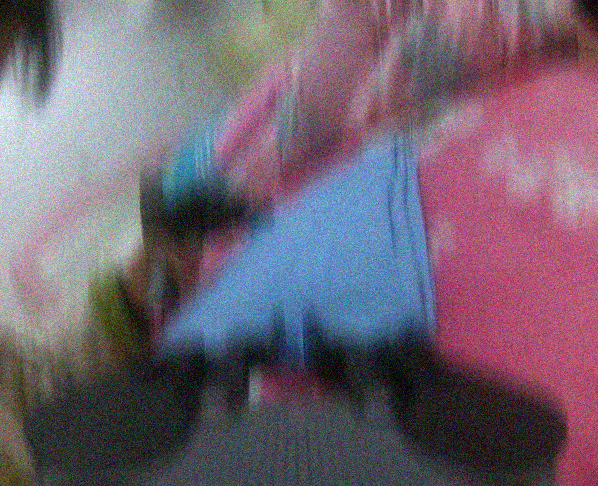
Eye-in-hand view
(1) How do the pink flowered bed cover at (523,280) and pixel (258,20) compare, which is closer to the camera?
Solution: pink flowered bed cover at (523,280)
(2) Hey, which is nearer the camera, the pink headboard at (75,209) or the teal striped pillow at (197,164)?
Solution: teal striped pillow
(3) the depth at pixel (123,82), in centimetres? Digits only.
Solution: 138.0
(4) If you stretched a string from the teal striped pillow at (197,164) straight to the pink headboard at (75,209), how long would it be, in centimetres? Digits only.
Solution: 90.4
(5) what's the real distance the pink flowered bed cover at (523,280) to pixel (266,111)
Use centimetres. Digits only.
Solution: 70.8
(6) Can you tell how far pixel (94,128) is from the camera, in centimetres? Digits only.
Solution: 121.0
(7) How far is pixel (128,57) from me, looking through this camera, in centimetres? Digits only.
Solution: 141.5
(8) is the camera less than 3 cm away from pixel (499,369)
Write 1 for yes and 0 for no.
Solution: 0
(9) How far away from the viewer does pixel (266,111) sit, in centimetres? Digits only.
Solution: 65.6
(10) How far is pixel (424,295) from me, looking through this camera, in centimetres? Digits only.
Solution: 10.6
